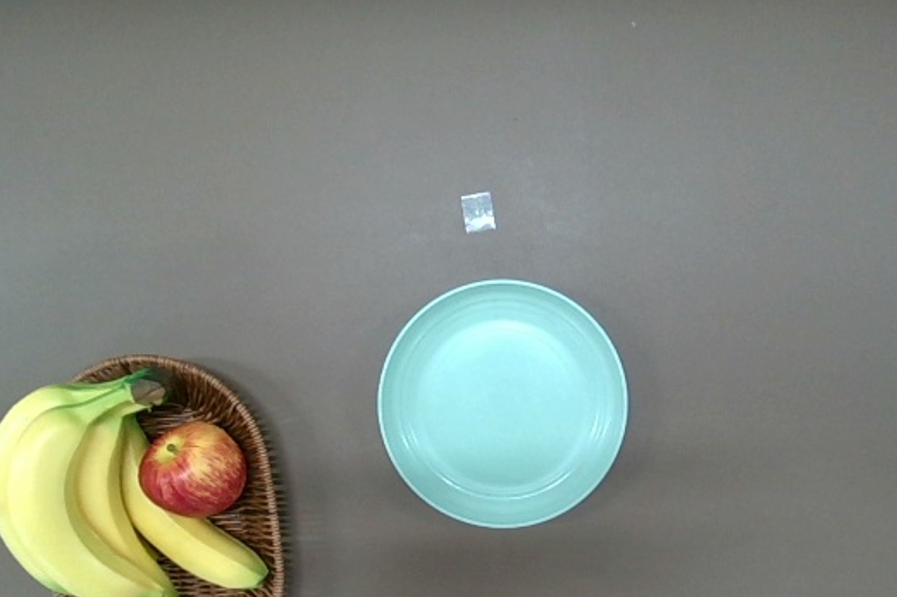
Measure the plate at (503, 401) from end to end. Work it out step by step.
Real size ≈ 19.7 cm
Opposite edges: (377, 404), (627, 404)
Size in the image = 627 − 377 = 250 px
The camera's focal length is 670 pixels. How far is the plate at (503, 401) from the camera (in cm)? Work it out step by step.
Distance = focal length × real size / size in the image = 670 × 19.7 / 250 = 52.8 cm
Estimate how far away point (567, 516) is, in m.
0.558
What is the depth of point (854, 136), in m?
0.511
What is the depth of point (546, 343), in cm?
53.9
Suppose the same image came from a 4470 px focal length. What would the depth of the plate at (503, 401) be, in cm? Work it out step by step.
Distance = focal length × real size / size in the image = 4470 × 19.7 / 250 = 352.2 cm
